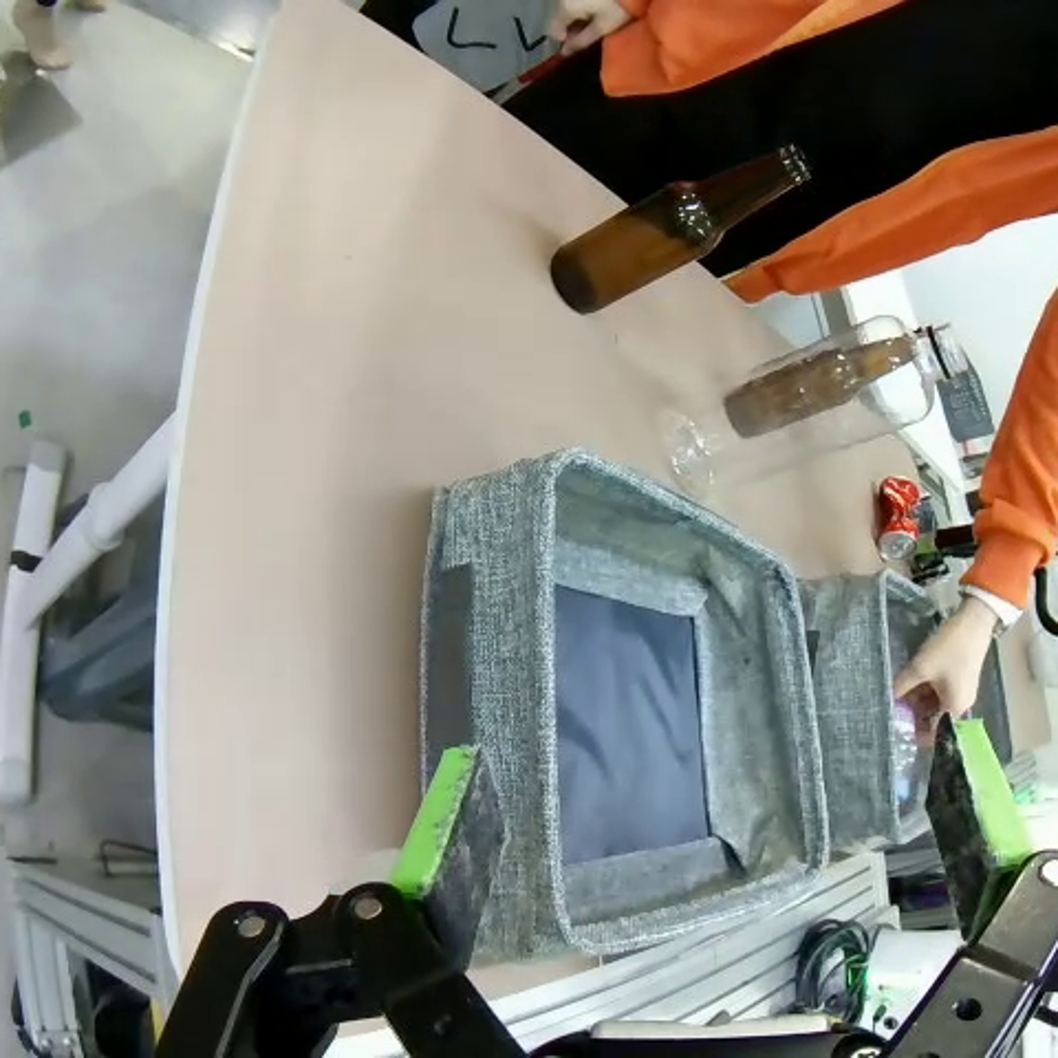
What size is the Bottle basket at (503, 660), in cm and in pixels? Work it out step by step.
Actual span ≈ 22.2 cm
Opposite edges: (586, 453), (643, 945)
Span in the image = √((643 − 586)² + (945 − 453)²) = 495 px
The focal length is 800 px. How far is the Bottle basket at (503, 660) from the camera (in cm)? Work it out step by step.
Distance = focal length × actual span ÷ span in the image = 800 × 22.2 ÷ 495 = 35.9 cm
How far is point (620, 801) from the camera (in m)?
0.446
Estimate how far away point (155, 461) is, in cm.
53.9
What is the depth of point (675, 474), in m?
0.615
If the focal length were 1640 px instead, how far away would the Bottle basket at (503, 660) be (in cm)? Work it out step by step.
Distance = focal length × actual span ÷ span in the image = 1640 × 22.2 ÷ 495 = 73.6 cm
